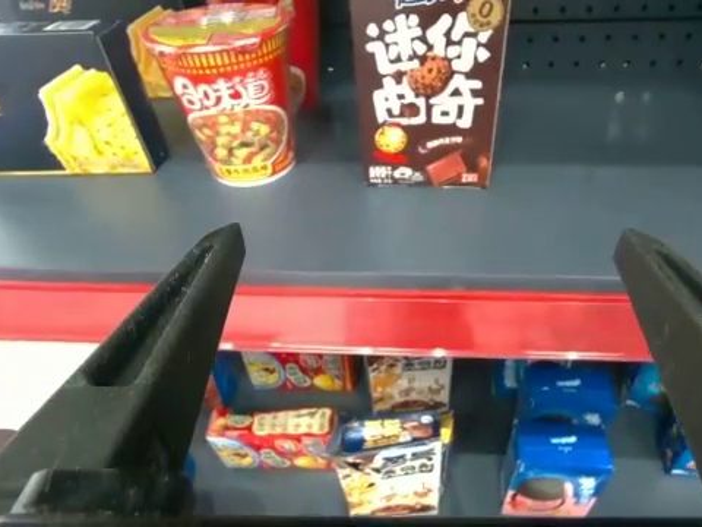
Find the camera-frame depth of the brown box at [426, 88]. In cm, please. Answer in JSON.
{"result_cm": 29.7}
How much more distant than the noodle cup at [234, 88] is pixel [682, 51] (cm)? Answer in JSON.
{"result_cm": 12.2}
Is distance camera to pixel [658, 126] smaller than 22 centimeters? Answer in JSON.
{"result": false}
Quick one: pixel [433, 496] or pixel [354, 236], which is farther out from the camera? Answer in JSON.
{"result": "pixel [433, 496]"}
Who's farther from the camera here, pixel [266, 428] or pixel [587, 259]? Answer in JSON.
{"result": "pixel [266, 428]"}
